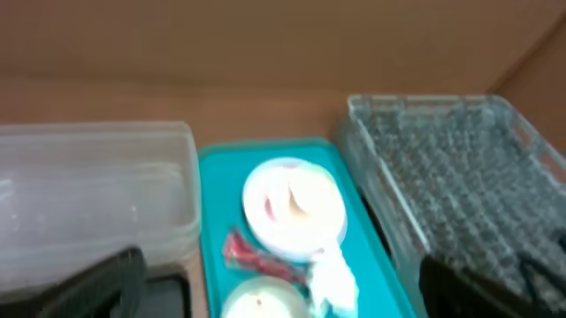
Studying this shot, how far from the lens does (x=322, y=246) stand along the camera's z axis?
0.472 meters

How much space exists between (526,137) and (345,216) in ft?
1.783

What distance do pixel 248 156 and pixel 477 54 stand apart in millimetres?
718

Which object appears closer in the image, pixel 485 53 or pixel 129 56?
pixel 129 56

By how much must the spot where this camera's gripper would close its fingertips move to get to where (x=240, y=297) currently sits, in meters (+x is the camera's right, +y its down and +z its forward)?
(-0.059, 0.159, 0.305)

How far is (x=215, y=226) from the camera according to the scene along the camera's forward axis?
473 mm

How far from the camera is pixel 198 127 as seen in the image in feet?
1.944

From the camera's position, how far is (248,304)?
0.399 m

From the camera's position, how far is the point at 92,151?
444mm

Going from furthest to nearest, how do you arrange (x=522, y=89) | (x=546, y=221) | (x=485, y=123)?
(x=522, y=89) > (x=485, y=123) > (x=546, y=221)

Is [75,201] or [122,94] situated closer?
[75,201]

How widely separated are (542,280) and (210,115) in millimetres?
593

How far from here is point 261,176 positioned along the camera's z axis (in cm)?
53.7

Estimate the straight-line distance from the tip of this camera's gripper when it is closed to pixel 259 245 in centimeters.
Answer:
39.2

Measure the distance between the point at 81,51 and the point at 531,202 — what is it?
1012 millimetres

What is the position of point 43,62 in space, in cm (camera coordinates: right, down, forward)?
(-46.5, -19.0, 55.1)

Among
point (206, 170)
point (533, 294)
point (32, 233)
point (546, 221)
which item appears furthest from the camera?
point (546, 221)

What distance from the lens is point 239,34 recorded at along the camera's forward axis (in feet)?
1.961

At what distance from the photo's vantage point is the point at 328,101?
2.452 feet

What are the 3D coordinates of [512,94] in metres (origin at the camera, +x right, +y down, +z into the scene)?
(0.732, -0.211, 0.908)

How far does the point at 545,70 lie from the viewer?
823mm

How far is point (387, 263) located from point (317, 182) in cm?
19.1

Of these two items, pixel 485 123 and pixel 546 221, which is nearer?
pixel 546 221

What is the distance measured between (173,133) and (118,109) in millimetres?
211

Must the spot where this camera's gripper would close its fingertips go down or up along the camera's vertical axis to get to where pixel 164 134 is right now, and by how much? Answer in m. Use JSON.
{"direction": "up", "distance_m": 0.073}

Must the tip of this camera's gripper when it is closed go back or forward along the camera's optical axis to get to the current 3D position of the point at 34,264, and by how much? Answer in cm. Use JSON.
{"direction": "forward", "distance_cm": 23.8}

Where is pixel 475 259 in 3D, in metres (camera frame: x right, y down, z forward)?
(0.361, 0.187, 0.535)
